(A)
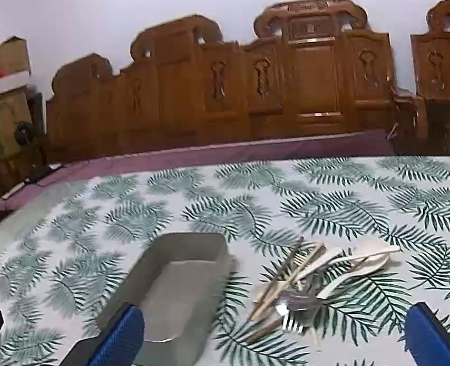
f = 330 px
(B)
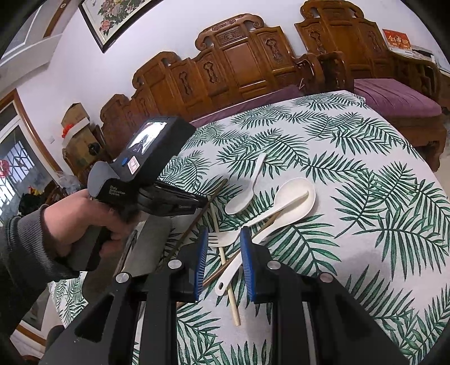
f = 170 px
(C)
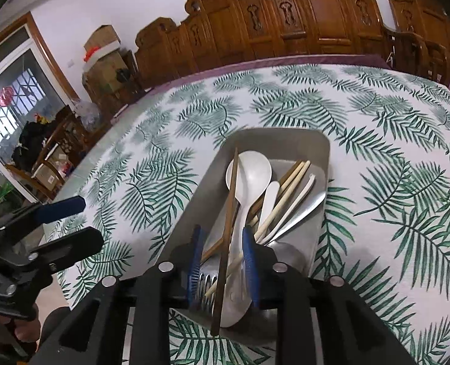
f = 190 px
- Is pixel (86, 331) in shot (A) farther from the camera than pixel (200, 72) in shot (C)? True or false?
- False.
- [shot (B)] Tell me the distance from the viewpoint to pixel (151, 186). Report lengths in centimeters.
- 16.1 centimetres.
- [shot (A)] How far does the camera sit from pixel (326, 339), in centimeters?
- 31.6 centimetres.
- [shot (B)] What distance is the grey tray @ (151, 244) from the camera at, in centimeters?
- 23.9 centimetres.
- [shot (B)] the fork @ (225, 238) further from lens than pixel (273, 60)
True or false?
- False.
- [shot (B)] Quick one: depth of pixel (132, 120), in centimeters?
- 146.9 centimetres.
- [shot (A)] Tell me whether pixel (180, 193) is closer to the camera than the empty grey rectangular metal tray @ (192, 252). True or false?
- False.
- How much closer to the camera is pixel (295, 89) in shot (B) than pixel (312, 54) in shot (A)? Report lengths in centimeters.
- 50.9 centimetres.
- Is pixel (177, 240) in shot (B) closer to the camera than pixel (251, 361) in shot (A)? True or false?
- True.
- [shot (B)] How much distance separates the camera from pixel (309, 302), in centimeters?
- 6.1 centimetres.
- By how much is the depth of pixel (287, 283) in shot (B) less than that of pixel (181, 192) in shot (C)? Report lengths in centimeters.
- 21.6 centimetres.
